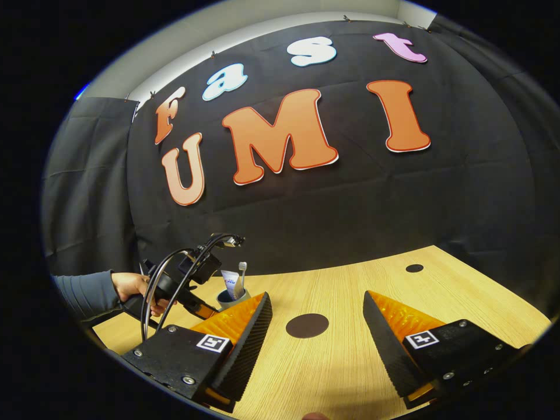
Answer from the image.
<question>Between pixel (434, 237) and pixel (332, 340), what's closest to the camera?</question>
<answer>Pixel (332, 340).</answer>
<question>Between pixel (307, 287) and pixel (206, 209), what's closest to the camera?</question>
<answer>Pixel (307, 287).</answer>
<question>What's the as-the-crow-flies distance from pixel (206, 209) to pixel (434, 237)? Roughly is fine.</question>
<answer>About 880 millimetres.</answer>
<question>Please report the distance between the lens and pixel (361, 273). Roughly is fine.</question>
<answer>About 496 millimetres.</answer>
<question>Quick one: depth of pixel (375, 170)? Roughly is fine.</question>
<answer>About 490 millimetres.</answer>
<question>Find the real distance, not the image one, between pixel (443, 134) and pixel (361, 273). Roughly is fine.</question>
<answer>About 580 millimetres.</answer>
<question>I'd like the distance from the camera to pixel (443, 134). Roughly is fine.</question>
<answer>About 371 millimetres.</answer>
